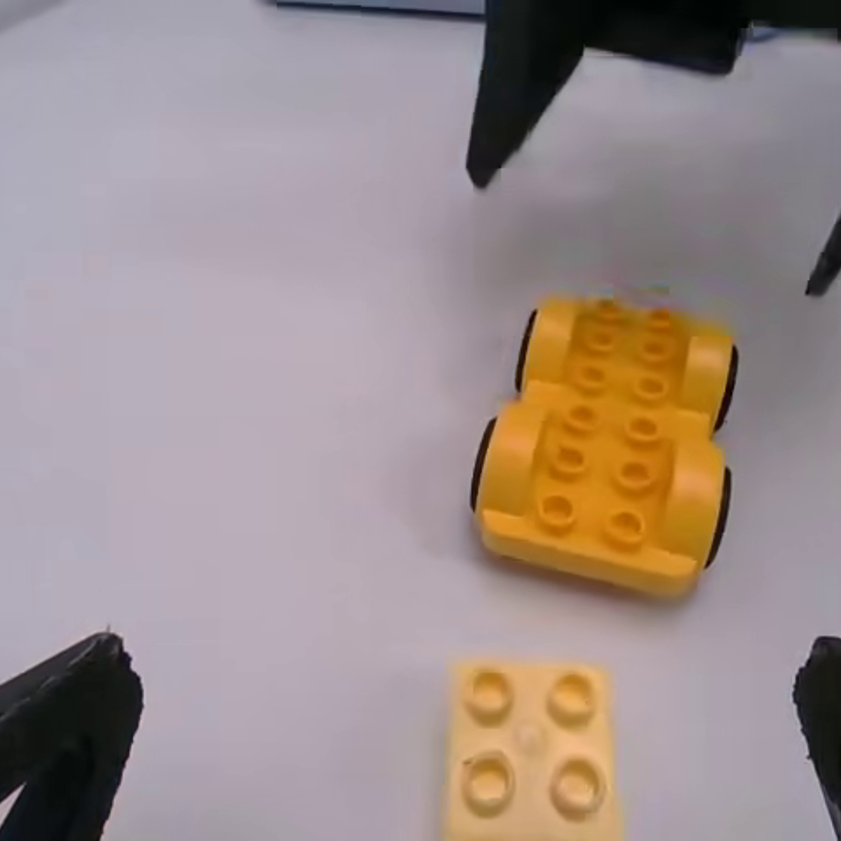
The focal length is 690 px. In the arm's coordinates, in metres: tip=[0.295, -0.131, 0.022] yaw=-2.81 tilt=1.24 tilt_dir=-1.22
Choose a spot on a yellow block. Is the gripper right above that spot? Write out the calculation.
Yellow block: at (533, 731)
Where the gripper would land: (480, 774)
Gap right in the image ≈ 0.010 m
Gap up in the image ≈ 0.008 m
Image right, in the arm's axes = (cos(yaw), sin(yaw)) = (cos(-2.81), sin(-2.81)) = (-0.946, -0.326)
Image up, in the arm's axes = (-sin(yaw), cos(yaw)) = (0.326, -0.946)
Move = gap right × image right + gap up × image up = 0.010 × (-0.946, -0.326) + 0.008 × (0.326, -0.946) = (-0.007, -0.011) m
Goal = tip + move = (0.295, -0.131) + (-0.007, -0.011) = (0.288, -0.142) m
Distance to move = √((-0.007)² + (-0.011)²) = 0.013 m
Lined up (within 0.02 m)? 0.013 < 0.02, so yes
